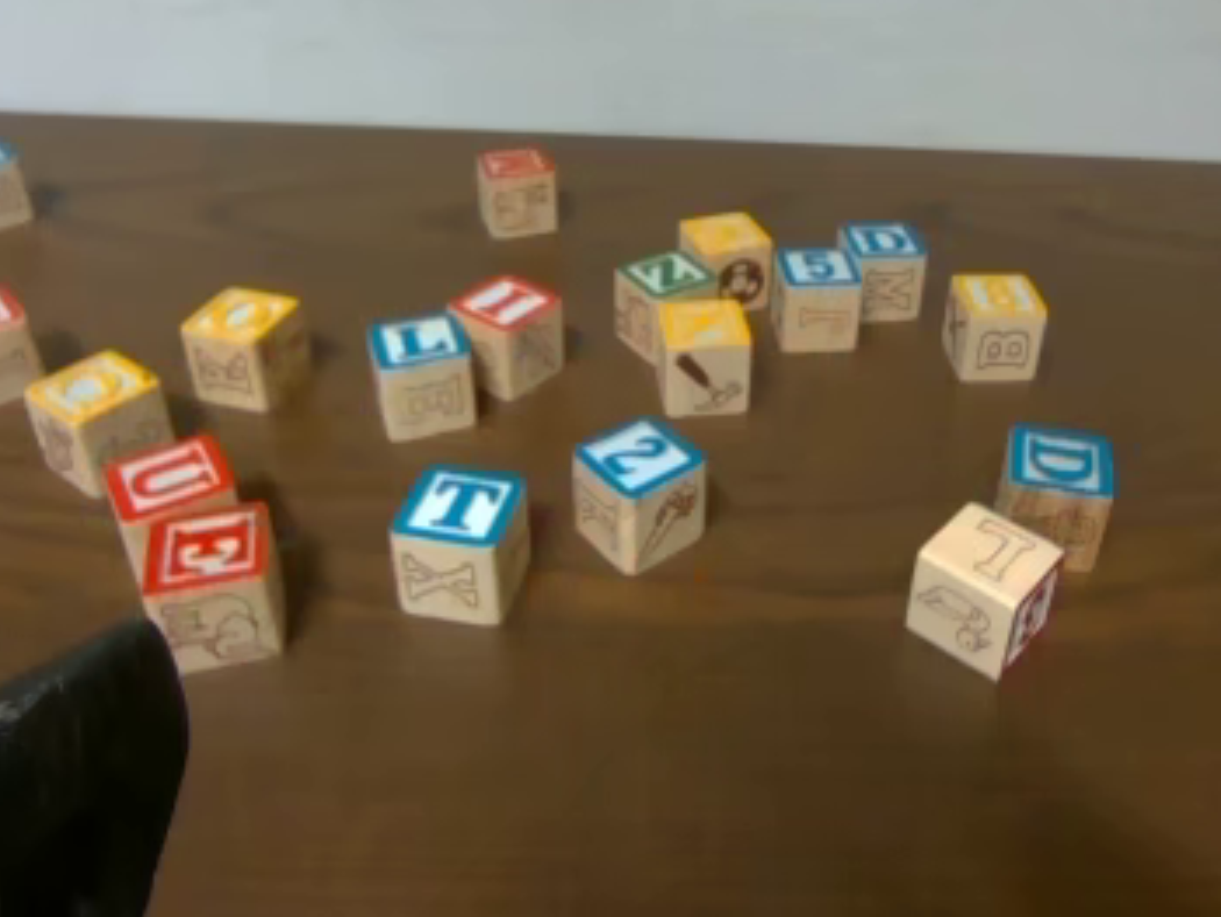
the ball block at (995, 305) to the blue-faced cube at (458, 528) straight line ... 0.217 m
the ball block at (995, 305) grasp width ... 0.038 m
